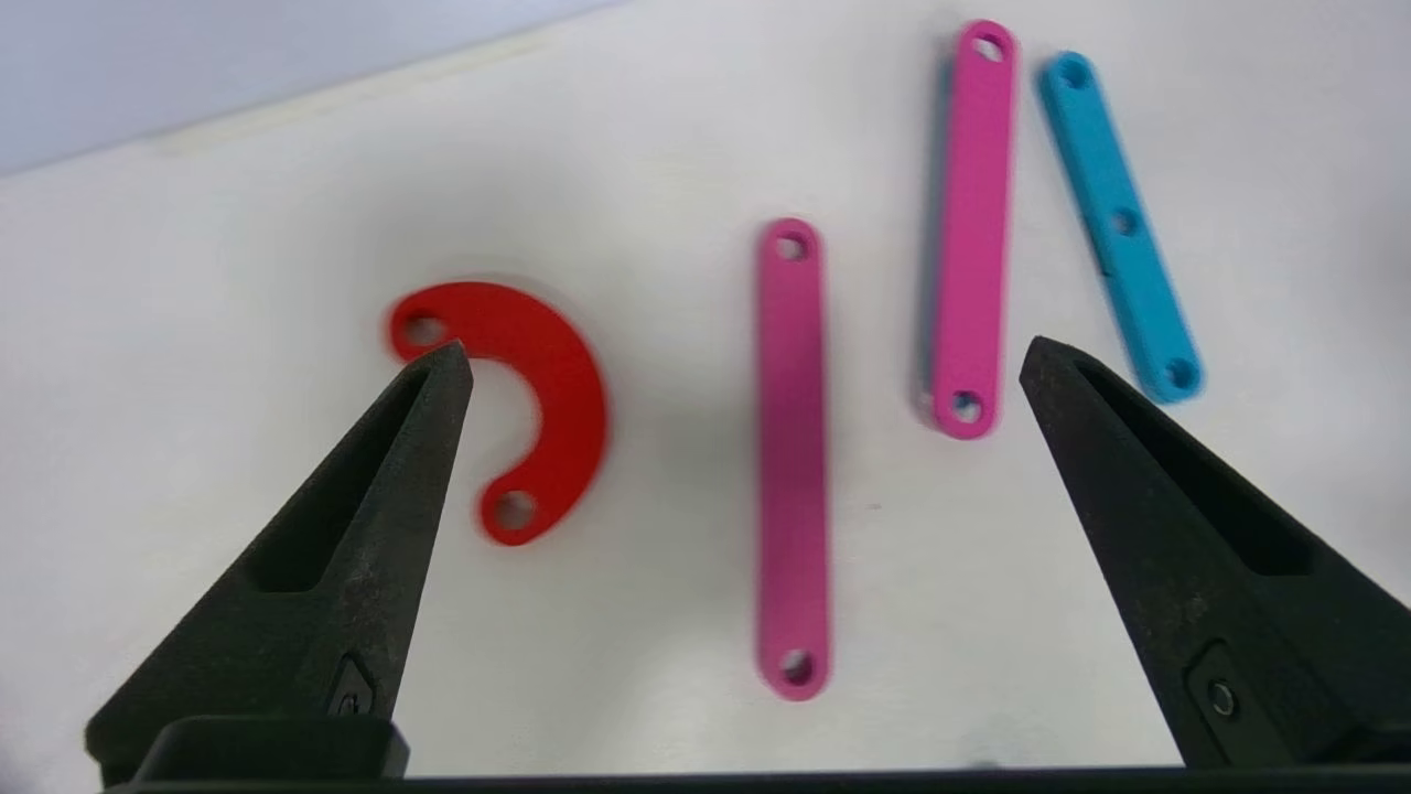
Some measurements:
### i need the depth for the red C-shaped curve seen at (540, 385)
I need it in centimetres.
18.3

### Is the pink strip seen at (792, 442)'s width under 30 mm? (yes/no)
Yes.

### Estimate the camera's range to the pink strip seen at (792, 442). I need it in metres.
0.190

